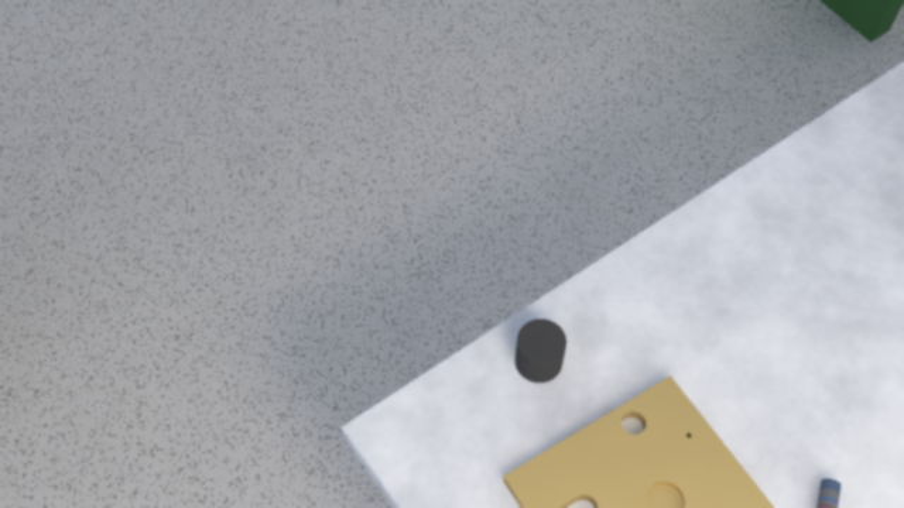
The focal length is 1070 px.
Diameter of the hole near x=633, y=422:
0.02 m
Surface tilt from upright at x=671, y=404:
90 deg
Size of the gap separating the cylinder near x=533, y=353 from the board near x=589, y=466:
0.06 m
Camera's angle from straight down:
31 deg
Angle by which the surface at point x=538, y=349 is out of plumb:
90 deg
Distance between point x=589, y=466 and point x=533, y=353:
0.11 m
